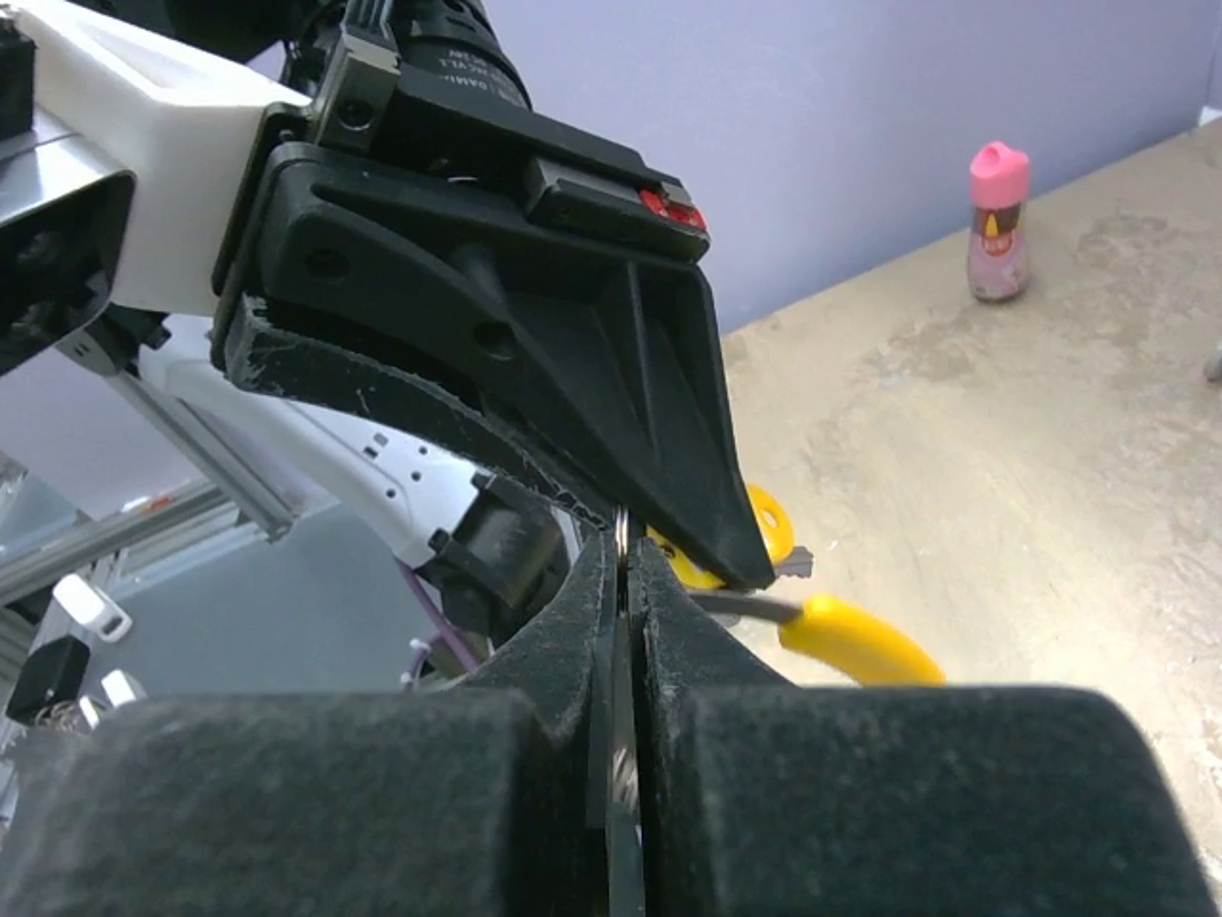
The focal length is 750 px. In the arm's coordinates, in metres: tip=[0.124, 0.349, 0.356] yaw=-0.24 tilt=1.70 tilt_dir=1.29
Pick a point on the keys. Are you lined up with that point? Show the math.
Keys: at (793, 564)
Where the gripper would land if lowered vertically: below the image
Offset right in the image ≈ 0.031 m
Offset up in the image ≈ 0.020 m
Image right, in the arm's axes = (cos(yaw), sin(yaw)) = (cos(-0.24), sin(-0.24)) = (0.971, -0.238)
Image up, in the arm's axes = (-sin(yaw), cos(yaw)) = (0.238, 0.971)
Move = offset right · image right + offset up · image up = 0.031 · (0.971, -0.238) + 0.020 · (0.238, 0.971) = (0.035, 0.012) m
New position = tip + move = (0.124, 0.349) + (0.035, 0.012) = (0.159, 0.361) m
Distance to move = √(0.035² + 0.012²) = 0.037 m
Lined up (within 0.02 m)? 0.037 ≥ 0.02, so no
